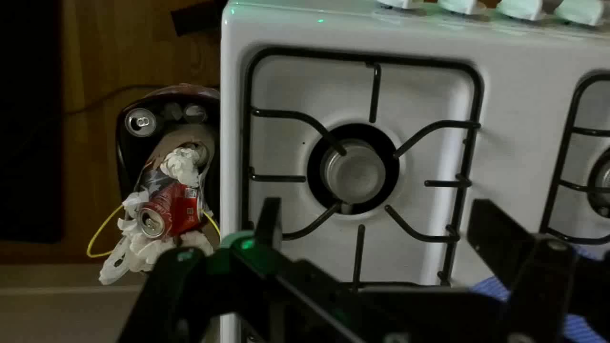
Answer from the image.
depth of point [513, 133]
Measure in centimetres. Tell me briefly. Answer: Depth: 36.5 cm.
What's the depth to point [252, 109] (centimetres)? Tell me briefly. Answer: About 32.7 cm.
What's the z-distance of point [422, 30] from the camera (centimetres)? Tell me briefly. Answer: Depth: 33.0 cm.
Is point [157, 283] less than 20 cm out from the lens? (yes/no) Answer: yes
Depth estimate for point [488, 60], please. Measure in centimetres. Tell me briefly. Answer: Maybe 34.3 cm.
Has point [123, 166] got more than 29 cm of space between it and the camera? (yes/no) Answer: yes
